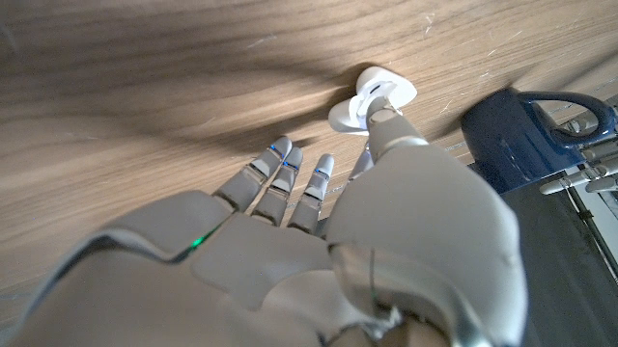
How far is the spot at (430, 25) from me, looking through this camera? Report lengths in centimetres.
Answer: 13.5
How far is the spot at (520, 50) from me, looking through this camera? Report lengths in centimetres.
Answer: 19.9
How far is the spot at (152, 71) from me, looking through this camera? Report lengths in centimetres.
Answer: 10.0
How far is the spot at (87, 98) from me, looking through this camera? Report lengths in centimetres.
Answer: 10.0
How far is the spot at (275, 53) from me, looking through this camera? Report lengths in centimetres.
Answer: 11.4
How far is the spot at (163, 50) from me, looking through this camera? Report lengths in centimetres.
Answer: 9.4
